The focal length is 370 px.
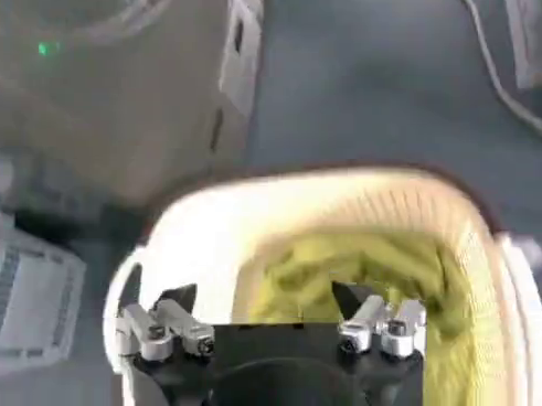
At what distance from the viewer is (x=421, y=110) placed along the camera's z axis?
0.891 metres

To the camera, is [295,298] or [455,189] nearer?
[455,189]

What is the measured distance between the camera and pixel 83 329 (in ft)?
3.533

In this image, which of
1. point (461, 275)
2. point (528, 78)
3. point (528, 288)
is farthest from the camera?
point (528, 78)

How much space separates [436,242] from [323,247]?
20.6cm

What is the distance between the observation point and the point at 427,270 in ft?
2.062

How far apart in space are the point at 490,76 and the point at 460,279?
521mm

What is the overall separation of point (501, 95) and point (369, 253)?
479 millimetres

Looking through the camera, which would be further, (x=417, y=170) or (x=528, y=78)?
(x=528, y=78)

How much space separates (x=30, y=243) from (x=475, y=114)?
116.9cm

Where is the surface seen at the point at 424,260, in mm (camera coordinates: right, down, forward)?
(263, 100, 637)

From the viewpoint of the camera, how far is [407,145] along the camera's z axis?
0.877 metres

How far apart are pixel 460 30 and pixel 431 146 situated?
1.050 ft

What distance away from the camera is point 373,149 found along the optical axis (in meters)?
0.909

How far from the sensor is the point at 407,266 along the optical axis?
25.51 inches

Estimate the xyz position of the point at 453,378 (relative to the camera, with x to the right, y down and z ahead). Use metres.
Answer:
(0.263, 0.255, 0.534)

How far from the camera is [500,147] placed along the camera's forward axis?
0.785 meters

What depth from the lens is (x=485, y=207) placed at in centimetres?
40.5

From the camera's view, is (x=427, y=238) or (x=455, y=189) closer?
(x=455, y=189)

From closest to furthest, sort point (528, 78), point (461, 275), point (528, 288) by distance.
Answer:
point (528, 288) → point (461, 275) → point (528, 78)

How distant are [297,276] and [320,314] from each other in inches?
3.54

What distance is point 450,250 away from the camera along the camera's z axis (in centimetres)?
61.3

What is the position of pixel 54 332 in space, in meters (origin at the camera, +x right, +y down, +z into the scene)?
(-0.632, 0.379, 1.021)
